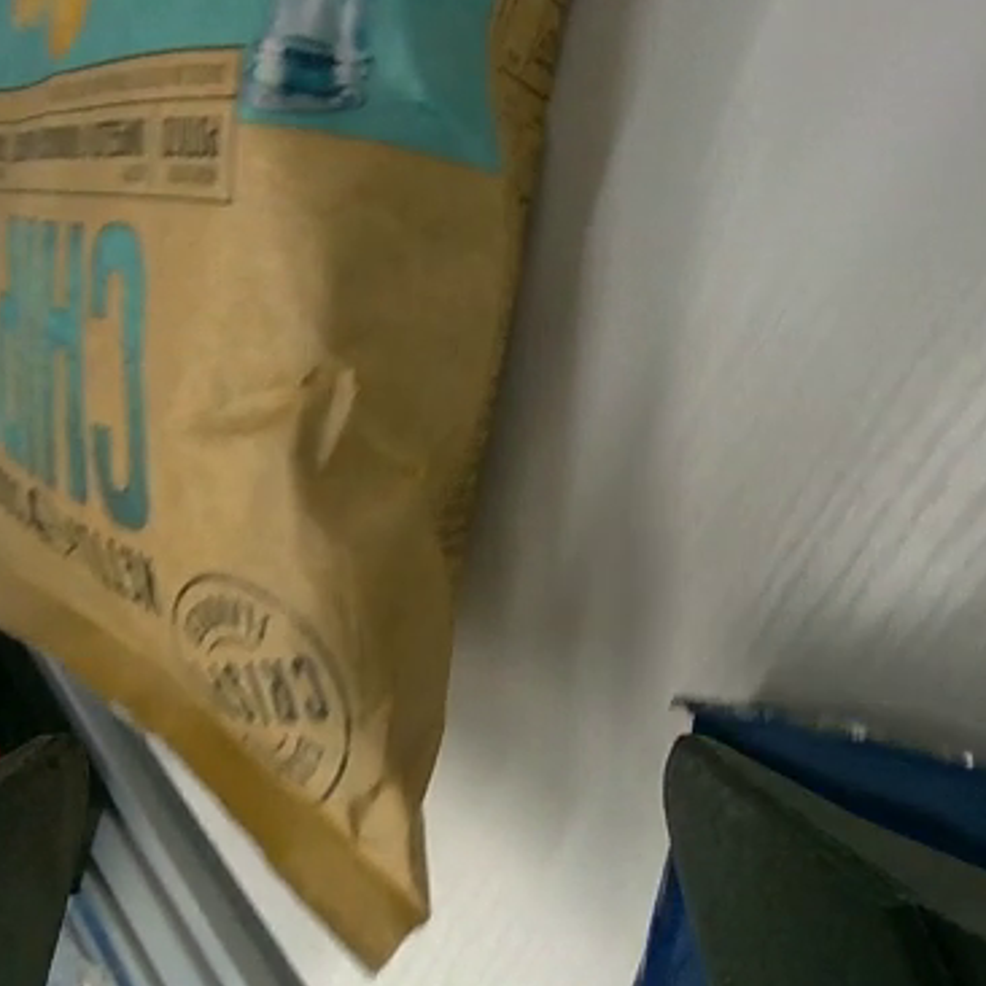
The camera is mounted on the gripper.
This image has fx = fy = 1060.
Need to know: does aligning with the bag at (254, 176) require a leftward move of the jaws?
yes
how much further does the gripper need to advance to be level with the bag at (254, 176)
6.8 cm
